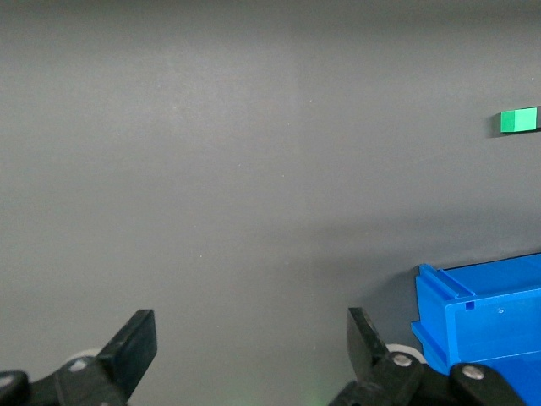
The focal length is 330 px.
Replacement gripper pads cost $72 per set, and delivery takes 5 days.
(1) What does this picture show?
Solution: A robot gripper's two black fingers are at the bottom of a view of a plain grey surface, with a blue plastic bin and a small green block on the right.
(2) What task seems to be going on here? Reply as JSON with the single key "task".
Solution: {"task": "picking up a block and placing it in a bin"}
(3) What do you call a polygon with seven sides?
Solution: A heptagon
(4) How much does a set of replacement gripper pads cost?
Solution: A set of replacement gripper pads costs $72.
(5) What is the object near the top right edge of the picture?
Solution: A small green block
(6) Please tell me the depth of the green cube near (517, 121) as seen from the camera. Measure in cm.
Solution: 54 centimeters
